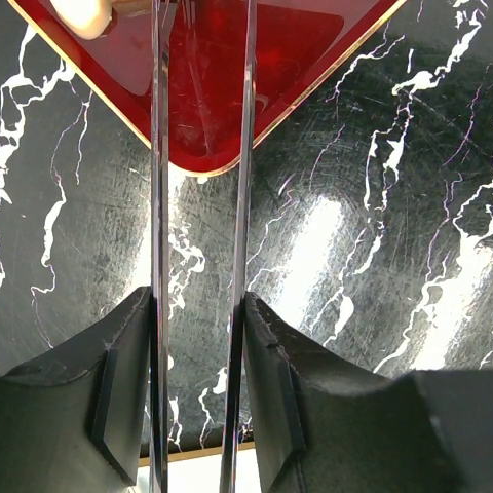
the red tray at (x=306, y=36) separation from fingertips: 153 millimetres
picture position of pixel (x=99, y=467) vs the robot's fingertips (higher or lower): lower
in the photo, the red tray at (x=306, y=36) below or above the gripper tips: above
